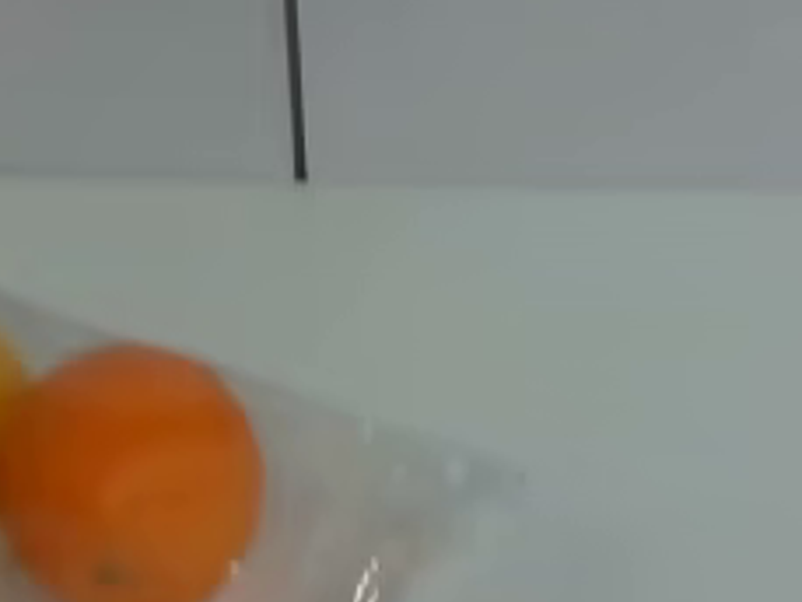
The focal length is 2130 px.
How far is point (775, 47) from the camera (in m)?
0.732
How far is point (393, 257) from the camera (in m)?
0.751
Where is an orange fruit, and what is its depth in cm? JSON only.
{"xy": [127, 481], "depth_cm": 57.4}
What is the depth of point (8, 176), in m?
0.802
